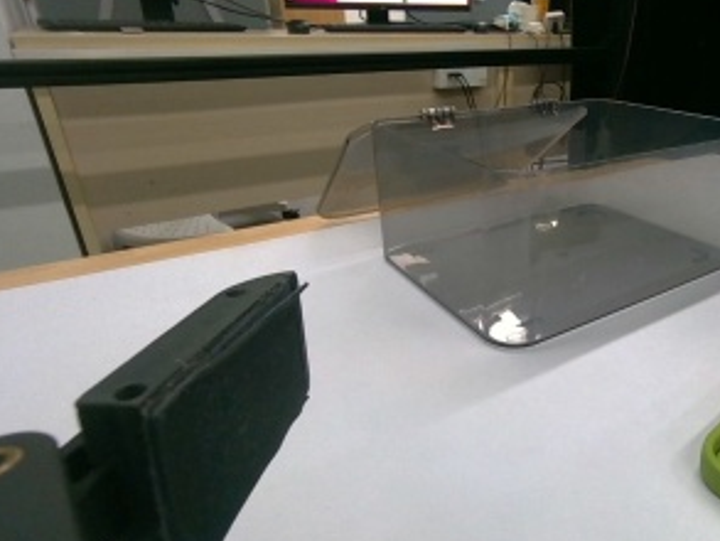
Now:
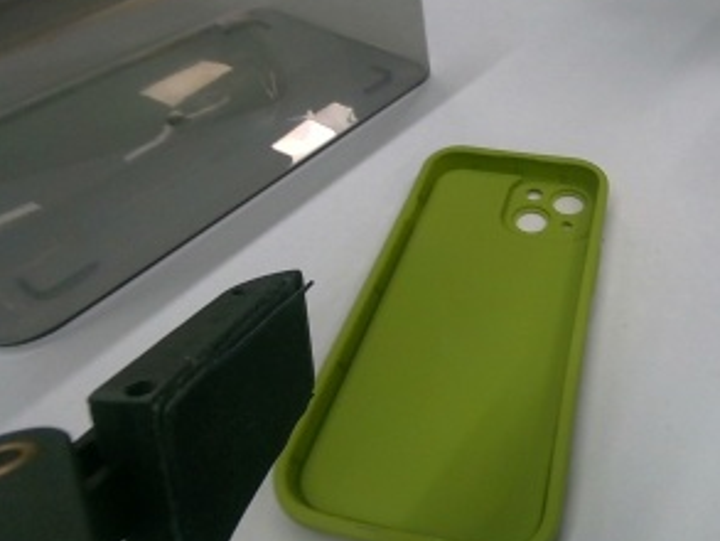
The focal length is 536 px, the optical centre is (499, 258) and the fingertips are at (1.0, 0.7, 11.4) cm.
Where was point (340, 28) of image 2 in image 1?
[662, 223]
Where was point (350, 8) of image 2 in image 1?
[678, 211]
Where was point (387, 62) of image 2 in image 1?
[703, 248]
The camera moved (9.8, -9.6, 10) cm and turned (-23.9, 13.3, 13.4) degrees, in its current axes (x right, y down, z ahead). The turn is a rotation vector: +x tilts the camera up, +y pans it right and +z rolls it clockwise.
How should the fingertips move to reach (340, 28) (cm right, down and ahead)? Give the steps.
In image 1: (662, 223)
Lens distortion: small
Without the rotation = (662, 223) rotated by (23.9, -13.3, -13.4) degrees = (503, -42)
Disparity in x = 503 - 340 = 163 px
Pixels from centre = 503 - 499 = 4 px
Depth = (focal length * move right - pixels from centre * move ahead) / disparity = (536 * 9.8 - 4 * 10) / 163 = (5252.8 - 40) / 163 = 5212.8 / 163 = 32.0 cm
Right of the camera = (x - centre x) * depth / focal length = (340 - 499) * 32.0 / 536 = -9.5 cm
Down from the camera = (y - centre y) * depth / focal length = (28 - 258) * 32.0 / 536 = -13.7 cm
Offset = (right, down, depth) - fingertips = (-9.5, -13.7, 32.0) - (1.0, 0.7, 11.4) = (-10.5, -14.4, 20.6) cm
Between the fingers? no
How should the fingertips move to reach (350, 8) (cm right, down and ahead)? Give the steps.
In image 1: (678, 211)
Lens distortion: small
Without the rotation = (678, 211) rotated by (23.9, -13.3, -13.4) degrees = (518, -60)
Disparity in x = 518 - 350 = 168 px
Pixels from centre = 518 - 499 = 19 px
Depth = (focal length * move right - pixels from centre * move ahead) / disparity = (536 * 9.8 - 19 * 10) / 168 = (5252.8 - 190) / 168 = 5062.8 / 168 = 30.1 cm
Right of the camera = (x - centre x) * depth / focal length = (350 - 499) * 30.1 / 536 = -8.4 cm
Down from the camera = (y - centre y) * depth / focal length = (8 - 258) * 30.1 / 536 = -14.0 cm
Offset = (right, down, depth) - fingertips = (-8.4, -14.0, 30.1) - (1.0, 0.7, 11.4) = (-9.4, -14.7, 18.7) cm
Between the fingers? no
